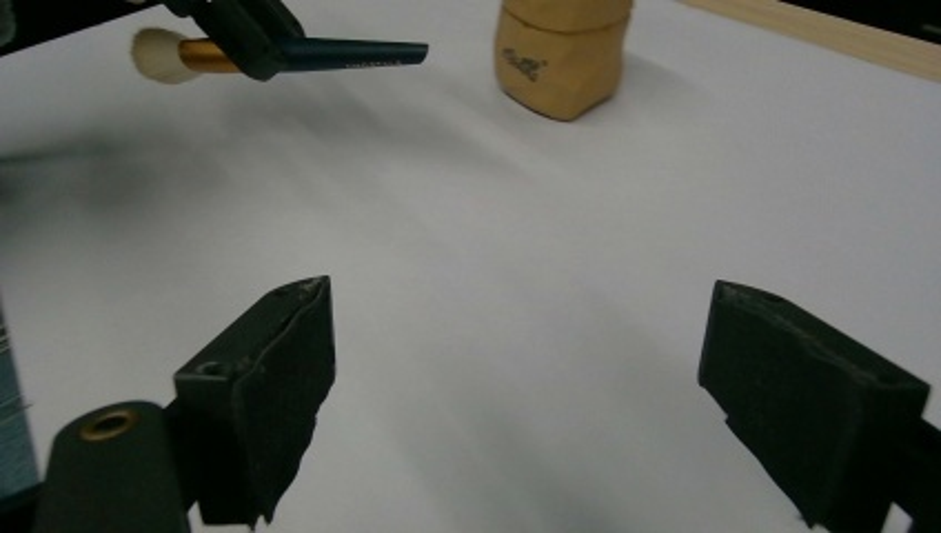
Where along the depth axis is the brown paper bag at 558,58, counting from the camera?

Estimated at 10.9 inches.

